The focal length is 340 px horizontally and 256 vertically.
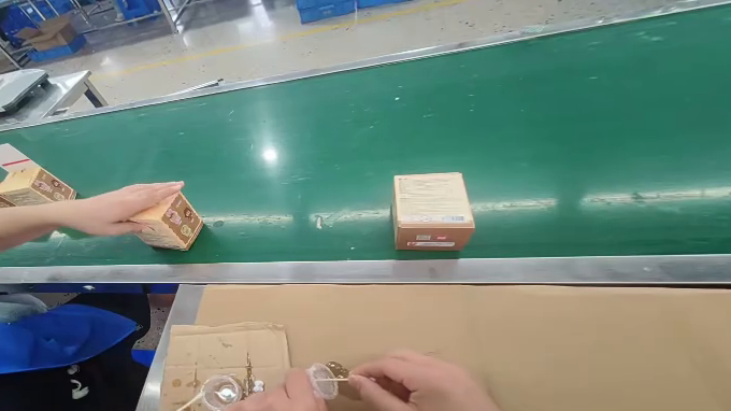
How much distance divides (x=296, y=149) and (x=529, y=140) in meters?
0.340

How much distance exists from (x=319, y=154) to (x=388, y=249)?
258mm

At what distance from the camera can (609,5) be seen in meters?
2.353

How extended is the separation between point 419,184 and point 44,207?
46.7cm

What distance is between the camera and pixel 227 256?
0.451 meters

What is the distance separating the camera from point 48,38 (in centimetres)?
294.4

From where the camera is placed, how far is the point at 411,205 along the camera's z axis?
1.422ft

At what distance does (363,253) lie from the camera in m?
0.466

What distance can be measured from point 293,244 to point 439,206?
186mm

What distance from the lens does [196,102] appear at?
746mm

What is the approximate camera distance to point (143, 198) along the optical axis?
0.381 m

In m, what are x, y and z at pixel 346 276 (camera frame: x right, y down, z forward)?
(-0.022, 0.117, 0.438)

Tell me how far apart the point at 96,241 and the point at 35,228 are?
0.153 metres

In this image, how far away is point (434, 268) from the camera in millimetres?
455

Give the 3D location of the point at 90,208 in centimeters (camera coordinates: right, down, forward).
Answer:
(-33.6, 0.0, 35.2)

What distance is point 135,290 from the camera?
1.946 feet

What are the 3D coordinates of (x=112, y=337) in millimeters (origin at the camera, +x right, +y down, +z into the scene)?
(-460, 332, 512)
